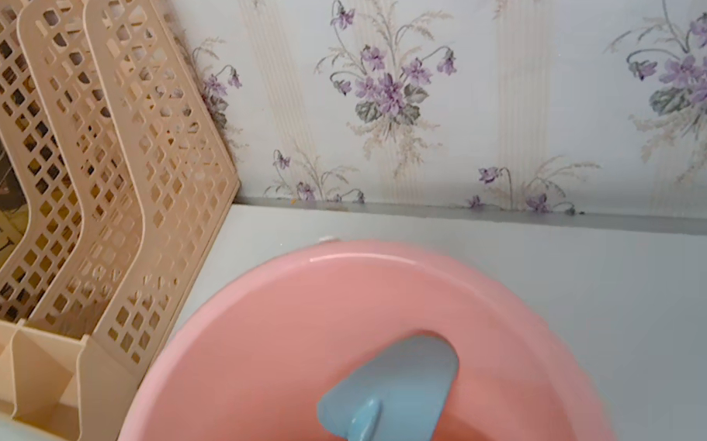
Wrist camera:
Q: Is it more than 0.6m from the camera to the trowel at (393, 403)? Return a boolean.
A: false
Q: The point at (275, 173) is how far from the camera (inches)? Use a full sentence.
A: The camera sees the point at (275, 173) at a depth of 23.9in.
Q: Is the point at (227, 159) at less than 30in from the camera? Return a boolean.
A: true
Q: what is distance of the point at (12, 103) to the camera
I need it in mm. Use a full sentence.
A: From the lens, the point at (12, 103) is about 471mm away.
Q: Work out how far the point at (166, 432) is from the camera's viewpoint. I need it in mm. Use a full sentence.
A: The distance between the lens and the point at (166, 432) is 262mm.
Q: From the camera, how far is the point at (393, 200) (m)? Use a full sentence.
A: Looking through the camera, the point at (393, 200) is about 0.588m away.
